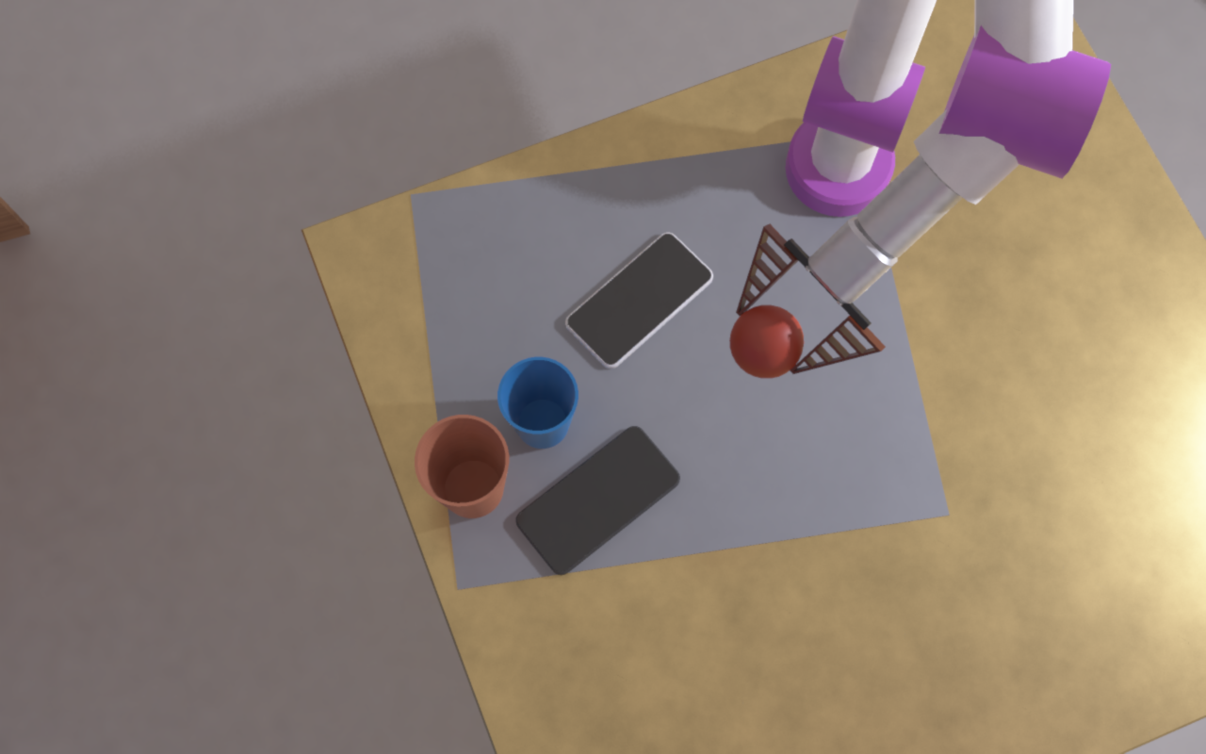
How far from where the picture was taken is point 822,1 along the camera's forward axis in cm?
236.5

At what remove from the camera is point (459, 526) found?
1319 millimetres

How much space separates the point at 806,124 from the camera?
1412 millimetres

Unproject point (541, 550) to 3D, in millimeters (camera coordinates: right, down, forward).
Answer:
(-58, 164, 1302)

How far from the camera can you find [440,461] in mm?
1295

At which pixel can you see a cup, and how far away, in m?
[538,401], 1.353 m

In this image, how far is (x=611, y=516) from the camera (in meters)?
1.31

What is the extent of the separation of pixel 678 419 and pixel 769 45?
1175 mm

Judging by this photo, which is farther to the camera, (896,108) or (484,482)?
(484,482)

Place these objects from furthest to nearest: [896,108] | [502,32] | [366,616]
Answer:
[502,32], [366,616], [896,108]

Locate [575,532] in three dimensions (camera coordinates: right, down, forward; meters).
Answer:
(-0.026, 0.147, 1.308)

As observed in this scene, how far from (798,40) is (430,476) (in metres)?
1.35

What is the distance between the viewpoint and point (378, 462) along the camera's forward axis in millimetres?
2113

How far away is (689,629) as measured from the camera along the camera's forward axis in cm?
128.8

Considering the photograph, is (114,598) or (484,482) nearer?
(484,482)

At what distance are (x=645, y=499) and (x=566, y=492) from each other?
0.08m

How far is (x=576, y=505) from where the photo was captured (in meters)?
1.32

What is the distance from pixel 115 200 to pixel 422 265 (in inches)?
41.81
